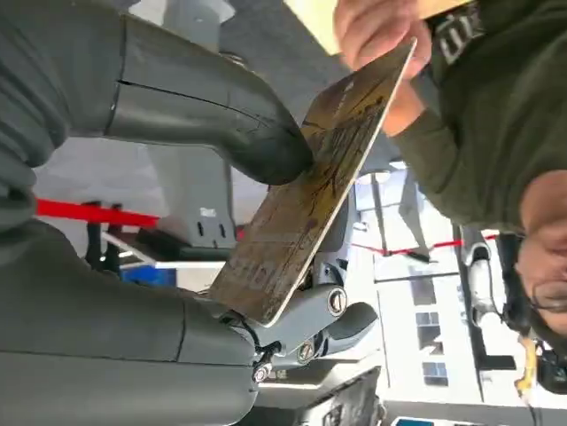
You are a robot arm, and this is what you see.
Guess how far the point at x=235, y=32 is from the lens. I need it in metres.
=> around 1.68 meters
From this vantage point, how far off is the point at x=174, y=263 (metres)?
=> around 1.09 meters
does the camera sit more than 0.84 meters from the point at x=144, y=227
Return a boolean.
=> true
Find the depth of the point at x=277, y=56. I need it in metres.
=> around 1.88 meters
At what distance from the camera does the point at x=419, y=209 appear (metres)?
=> around 3.32 meters
Please estimate how far the point at x=419, y=209 lies from the point at x=287, y=86. I need it in metres.
=> around 1.79 meters
What depth would a depth sensor at the camera report for the point at x=287, y=86 (metres)?
=> around 2.15 meters
